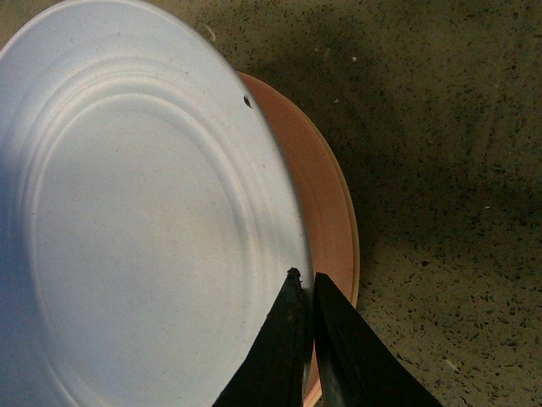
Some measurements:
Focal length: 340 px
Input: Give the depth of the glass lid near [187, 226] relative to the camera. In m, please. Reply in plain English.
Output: I don't see the glass lid anywhere in the frame.
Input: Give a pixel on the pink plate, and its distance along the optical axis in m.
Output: [326, 196], 0.167 metres
